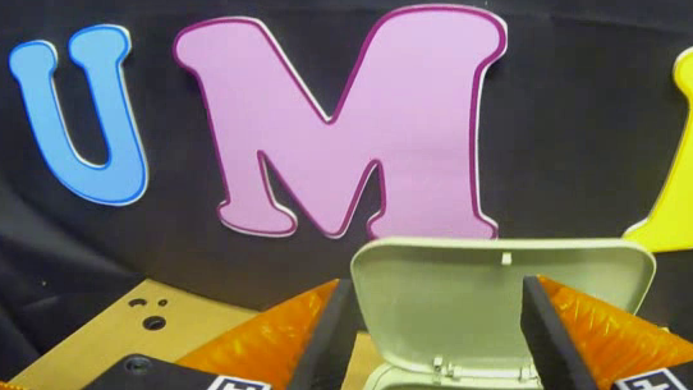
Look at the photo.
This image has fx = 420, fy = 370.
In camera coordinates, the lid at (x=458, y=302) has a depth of 25.5 cm.
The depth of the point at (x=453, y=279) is 24.4 cm.
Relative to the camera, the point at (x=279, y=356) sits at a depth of 10.8 cm.
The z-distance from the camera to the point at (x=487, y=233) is 43.0 cm.
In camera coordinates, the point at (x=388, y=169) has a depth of 41.0 cm.
